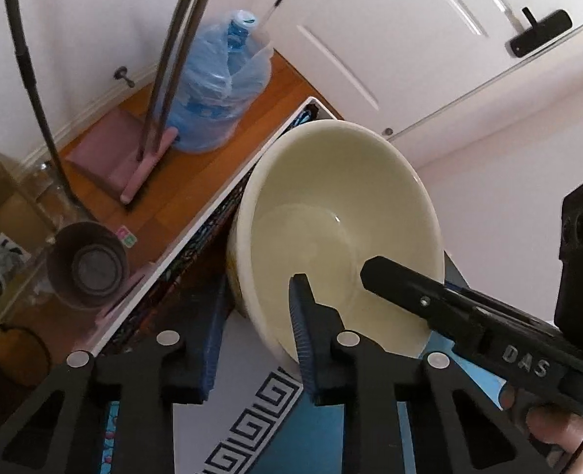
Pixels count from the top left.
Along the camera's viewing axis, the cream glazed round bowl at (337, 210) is 17.3 cm out.
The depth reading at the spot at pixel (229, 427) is 13.2 cm.
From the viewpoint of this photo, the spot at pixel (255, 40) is 60.3 cm away.
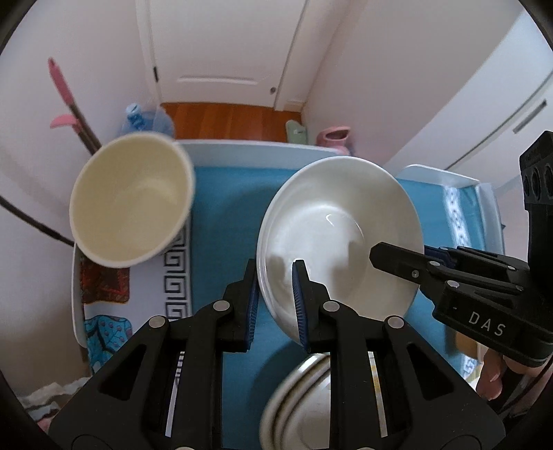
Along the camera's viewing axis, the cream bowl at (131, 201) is 17.5 cm out.
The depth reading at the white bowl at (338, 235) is 16.0 cm.
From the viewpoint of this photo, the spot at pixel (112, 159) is 15.1 cm away.
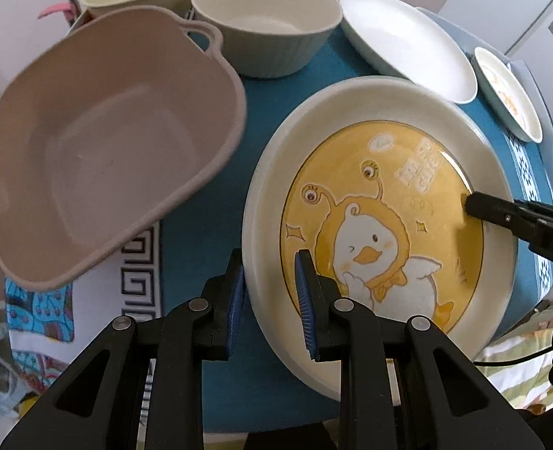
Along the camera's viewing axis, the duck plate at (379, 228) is 14.2 cm out.
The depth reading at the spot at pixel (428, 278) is 14.2 cm.
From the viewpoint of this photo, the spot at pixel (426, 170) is 14.5 cm away.
